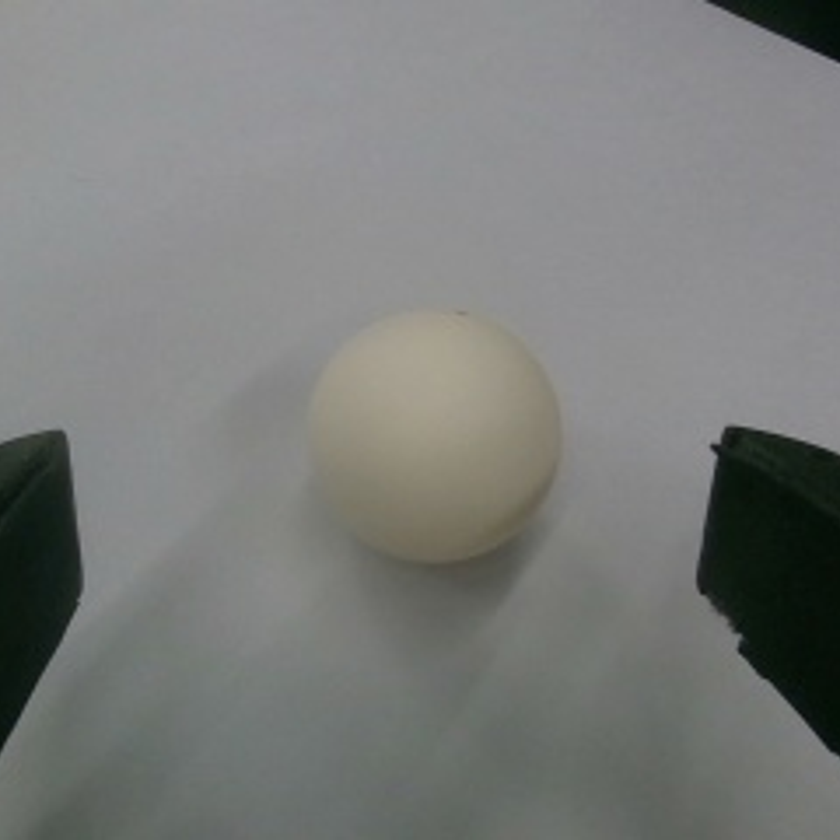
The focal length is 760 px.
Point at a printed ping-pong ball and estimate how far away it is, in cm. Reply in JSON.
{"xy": [435, 418], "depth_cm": 10.3}
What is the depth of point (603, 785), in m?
0.111
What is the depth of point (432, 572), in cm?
12.9
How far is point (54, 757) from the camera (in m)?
0.105
